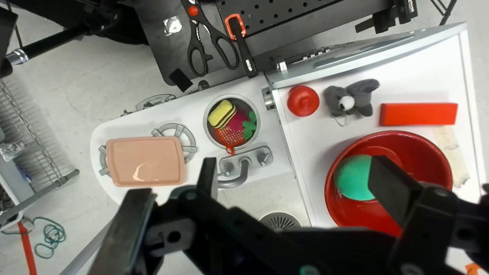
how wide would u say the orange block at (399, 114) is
1.2 inches.
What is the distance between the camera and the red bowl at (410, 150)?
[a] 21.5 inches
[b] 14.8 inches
[b]
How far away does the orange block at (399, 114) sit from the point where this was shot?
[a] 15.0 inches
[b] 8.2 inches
[a]
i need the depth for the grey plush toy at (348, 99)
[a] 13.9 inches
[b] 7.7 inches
[a]
